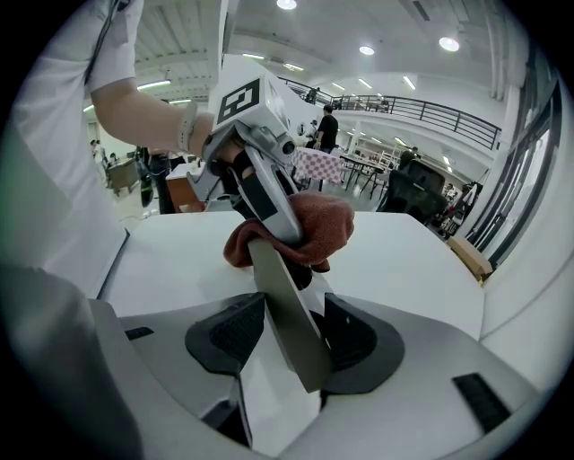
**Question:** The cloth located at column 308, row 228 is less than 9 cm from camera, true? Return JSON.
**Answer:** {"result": false}

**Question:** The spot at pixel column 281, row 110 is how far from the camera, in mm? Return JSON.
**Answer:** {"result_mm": 136}

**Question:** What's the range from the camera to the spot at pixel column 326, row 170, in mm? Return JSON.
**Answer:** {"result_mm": 2144}

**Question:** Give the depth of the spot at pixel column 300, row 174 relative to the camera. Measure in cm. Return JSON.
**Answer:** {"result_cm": 202.0}

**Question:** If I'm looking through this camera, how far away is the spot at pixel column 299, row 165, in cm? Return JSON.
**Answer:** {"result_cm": 200.9}

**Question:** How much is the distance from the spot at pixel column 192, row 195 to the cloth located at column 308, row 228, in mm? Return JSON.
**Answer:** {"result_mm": 1861}

